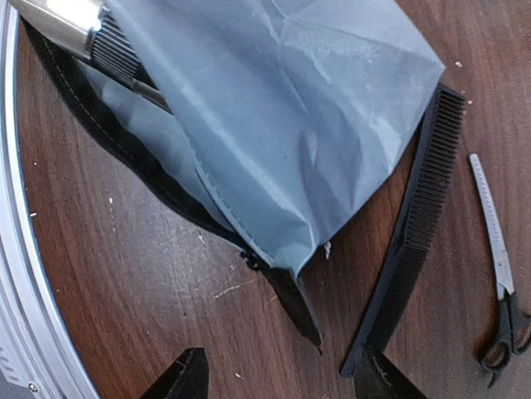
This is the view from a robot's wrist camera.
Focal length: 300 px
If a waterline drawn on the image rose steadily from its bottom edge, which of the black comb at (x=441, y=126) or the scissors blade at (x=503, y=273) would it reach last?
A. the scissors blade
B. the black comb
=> B
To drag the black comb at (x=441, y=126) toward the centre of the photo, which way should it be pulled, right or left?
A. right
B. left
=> B
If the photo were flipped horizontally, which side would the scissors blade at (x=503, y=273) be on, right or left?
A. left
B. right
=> A
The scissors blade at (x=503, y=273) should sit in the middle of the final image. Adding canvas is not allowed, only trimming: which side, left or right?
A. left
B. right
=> A
